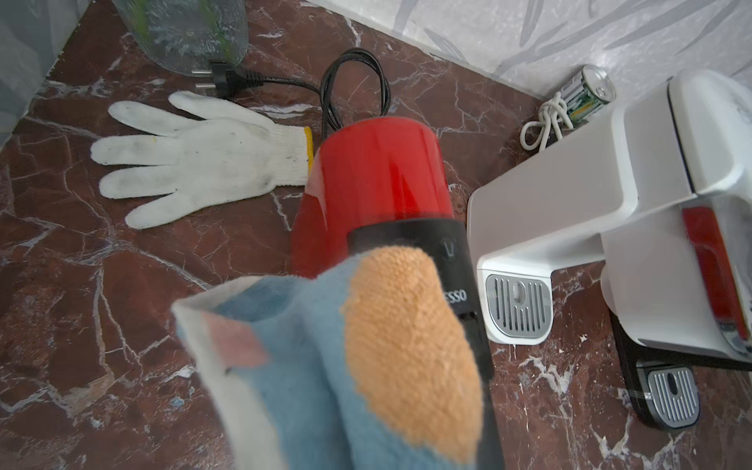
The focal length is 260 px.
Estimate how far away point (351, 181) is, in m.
0.14
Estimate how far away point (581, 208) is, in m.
0.23
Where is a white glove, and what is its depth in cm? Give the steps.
Position in the image: (196, 163)
Edges: (187, 90), (216, 204)
Span in the image = √((216 - 187)² + (204 - 90)²) = 118 px
Actual span ≈ 12.8 cm
Depth = focal length × actual span / span in the image = 260 × 12.8 / 118 = 28.2 cm
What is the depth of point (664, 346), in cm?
19.2
